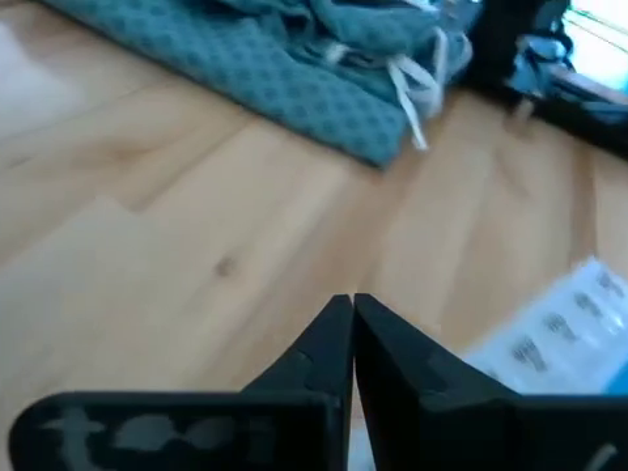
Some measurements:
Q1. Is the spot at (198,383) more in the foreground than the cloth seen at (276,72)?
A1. yep

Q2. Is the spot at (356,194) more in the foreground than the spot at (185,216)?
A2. nope

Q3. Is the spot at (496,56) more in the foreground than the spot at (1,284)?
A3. nope

